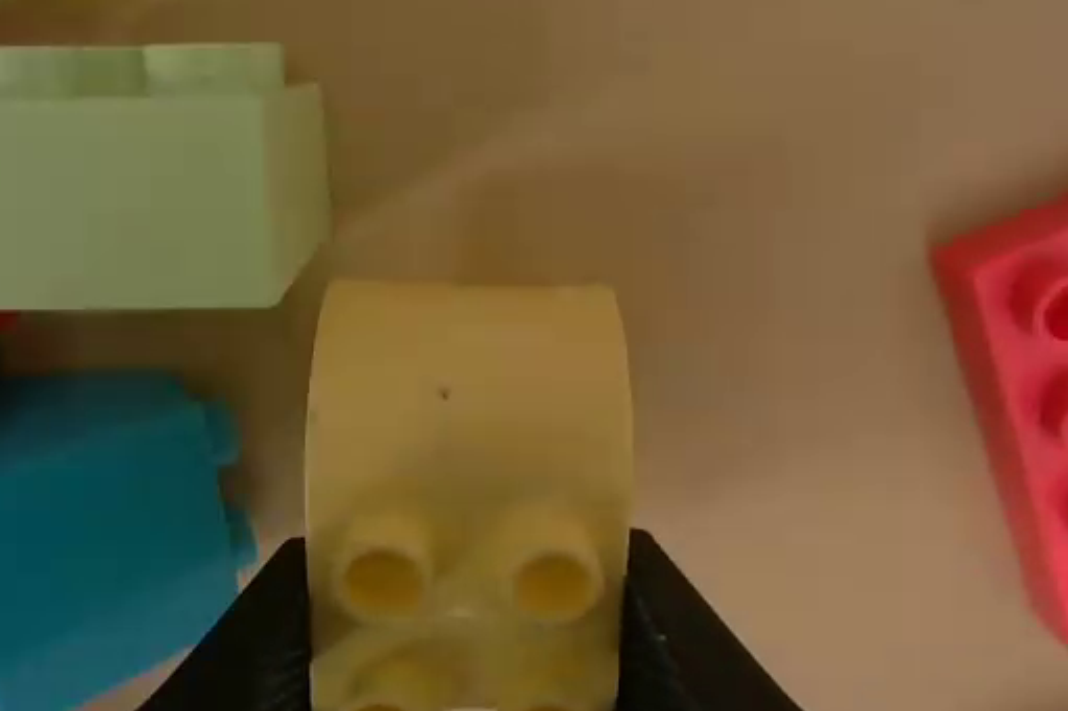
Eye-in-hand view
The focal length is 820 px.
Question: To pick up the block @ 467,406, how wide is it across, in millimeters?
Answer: ~31 mm

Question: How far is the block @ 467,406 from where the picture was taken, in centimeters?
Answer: ~8.1 cm

